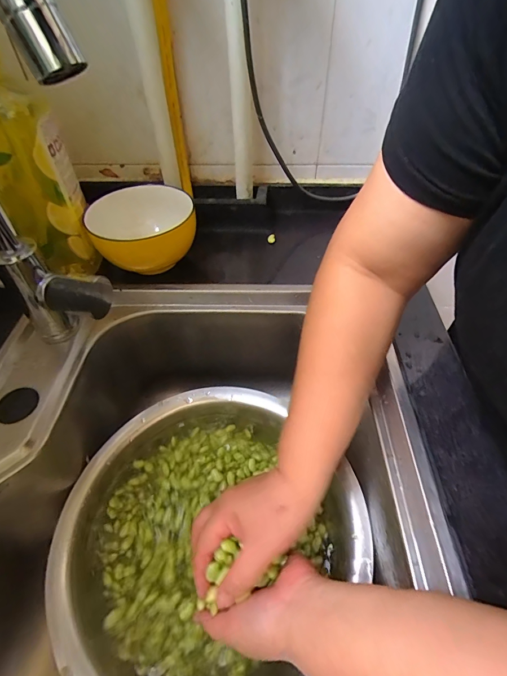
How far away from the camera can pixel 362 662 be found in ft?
0.659

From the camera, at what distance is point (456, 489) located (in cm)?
28.1

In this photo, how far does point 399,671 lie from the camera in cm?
18.5

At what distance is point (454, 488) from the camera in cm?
28.2

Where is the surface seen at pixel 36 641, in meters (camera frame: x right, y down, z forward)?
(-0.225, 0.316, 0.367)

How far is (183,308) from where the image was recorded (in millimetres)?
443

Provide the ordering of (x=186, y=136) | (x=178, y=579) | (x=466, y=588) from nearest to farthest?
(x=466, y=588), (x=178, y=579), (x=186, y=136)

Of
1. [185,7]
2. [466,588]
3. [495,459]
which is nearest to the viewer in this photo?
[466,588]

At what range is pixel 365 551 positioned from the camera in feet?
1.068

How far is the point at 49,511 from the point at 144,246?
31.1cm

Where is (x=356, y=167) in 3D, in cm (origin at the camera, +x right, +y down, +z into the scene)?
(16.0, -26.4, 52.9)

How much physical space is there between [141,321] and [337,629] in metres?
0.361

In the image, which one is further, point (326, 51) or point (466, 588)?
point (326, 51)

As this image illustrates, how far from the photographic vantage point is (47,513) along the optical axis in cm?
38.0

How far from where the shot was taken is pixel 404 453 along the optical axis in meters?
0.304

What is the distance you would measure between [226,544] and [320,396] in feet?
0.478

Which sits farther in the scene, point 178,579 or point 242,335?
point 242,335

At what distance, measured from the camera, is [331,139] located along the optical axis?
504 millimetres

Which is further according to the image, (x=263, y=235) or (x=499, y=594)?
(x=263, y=235)

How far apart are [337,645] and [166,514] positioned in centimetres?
22.3

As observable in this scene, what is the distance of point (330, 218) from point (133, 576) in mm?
559

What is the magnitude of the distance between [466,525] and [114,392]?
17.53 inches

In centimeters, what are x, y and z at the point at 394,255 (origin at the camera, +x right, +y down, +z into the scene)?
(11.2, -6.6, 27.2)
